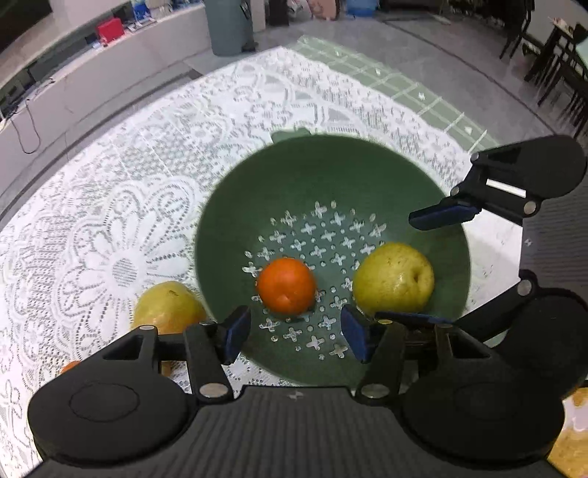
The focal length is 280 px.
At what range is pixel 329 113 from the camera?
1.164 ft

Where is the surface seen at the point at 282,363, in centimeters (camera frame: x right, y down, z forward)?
(-0.8, 7.7, 17.0)

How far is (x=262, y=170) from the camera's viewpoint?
0.730 feet

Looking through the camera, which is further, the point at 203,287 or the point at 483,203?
the point at 203,287

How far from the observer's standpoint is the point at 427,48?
4.605 ft

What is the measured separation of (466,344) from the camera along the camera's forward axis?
7.7cm

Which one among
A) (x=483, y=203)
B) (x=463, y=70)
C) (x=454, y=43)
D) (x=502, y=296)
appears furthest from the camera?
(x=454, y=43)

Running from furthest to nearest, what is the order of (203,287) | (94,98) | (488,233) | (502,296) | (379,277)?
(94,98) > (488,233) > (379,277) > (203,287) > (502,296)

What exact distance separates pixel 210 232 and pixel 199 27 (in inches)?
64.35

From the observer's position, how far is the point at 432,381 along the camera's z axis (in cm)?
5.8

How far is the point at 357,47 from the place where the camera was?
1.306 meters

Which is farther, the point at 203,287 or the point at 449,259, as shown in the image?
the point at 449,259

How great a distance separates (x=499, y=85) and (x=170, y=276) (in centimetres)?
219.9

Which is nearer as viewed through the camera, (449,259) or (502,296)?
(502,296)

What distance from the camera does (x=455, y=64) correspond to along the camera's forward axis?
4.324 ft

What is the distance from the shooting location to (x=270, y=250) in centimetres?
26.3

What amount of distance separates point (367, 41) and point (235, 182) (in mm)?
1781

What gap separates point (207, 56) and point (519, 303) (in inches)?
68.33

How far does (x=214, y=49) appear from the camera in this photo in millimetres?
1231

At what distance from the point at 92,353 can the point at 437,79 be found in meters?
1.749

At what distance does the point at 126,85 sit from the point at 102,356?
1.659 metres

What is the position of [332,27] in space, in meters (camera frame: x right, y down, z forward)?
(0.260, -1.525, 1.460)

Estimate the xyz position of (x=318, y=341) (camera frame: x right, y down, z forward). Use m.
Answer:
(0.020, 0.082, 0.225)
